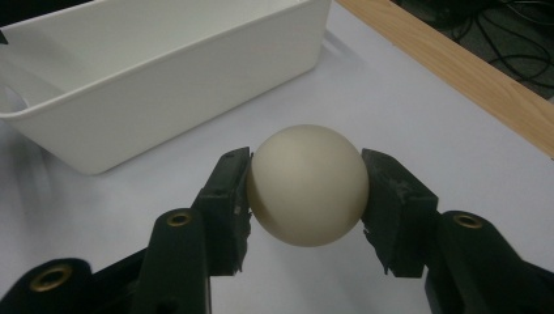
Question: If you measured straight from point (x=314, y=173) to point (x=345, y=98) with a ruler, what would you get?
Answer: 252 mm.

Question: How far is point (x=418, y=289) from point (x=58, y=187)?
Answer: 309 mm.

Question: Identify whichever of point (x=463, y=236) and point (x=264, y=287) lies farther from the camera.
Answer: Point (x=264, y=287).

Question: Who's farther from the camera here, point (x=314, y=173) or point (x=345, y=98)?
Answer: Point (x=345, y=98).

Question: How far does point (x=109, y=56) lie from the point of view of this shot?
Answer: 268 mm.

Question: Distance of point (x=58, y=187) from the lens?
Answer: 250 mm.

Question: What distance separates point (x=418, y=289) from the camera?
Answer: 208 mm.

